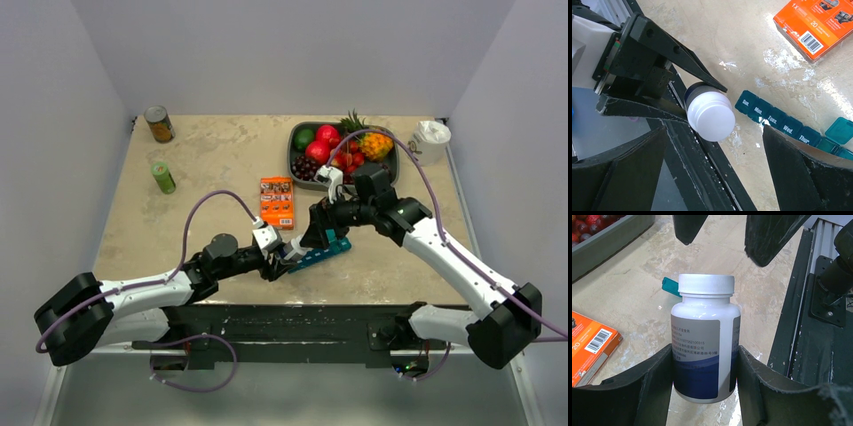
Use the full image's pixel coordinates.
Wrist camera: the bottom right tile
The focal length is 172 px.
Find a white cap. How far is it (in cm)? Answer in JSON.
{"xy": [706, 284], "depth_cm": 10.3}
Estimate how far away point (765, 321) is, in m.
0.321
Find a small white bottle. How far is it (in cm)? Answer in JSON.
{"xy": [703, 316], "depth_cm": 10.2}
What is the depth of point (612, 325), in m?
0.278
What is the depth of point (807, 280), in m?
0.392
